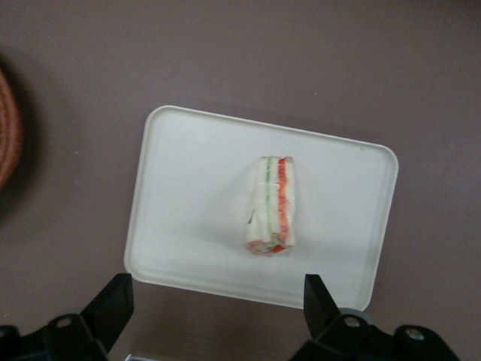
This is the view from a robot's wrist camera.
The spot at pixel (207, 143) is 0.000 meters above the table.
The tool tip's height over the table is 0.275 meters.
